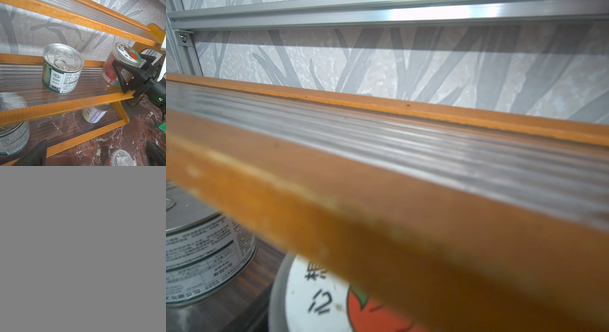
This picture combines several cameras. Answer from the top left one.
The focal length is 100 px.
Right now, the lid seen at (x=128, y=52) is 235 millimetres from the gripper tips.
